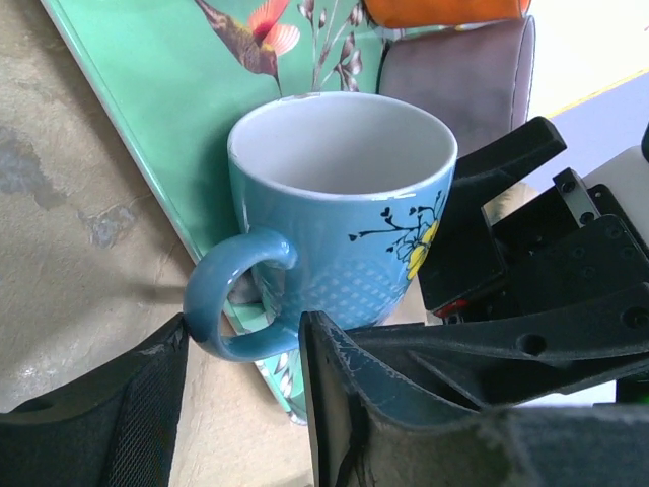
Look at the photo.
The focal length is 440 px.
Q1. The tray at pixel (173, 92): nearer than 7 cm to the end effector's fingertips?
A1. nope

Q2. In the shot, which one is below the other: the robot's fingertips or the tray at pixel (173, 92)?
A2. the robot's fingertips

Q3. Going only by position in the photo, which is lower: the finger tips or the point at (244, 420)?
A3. the point at (244, 420)

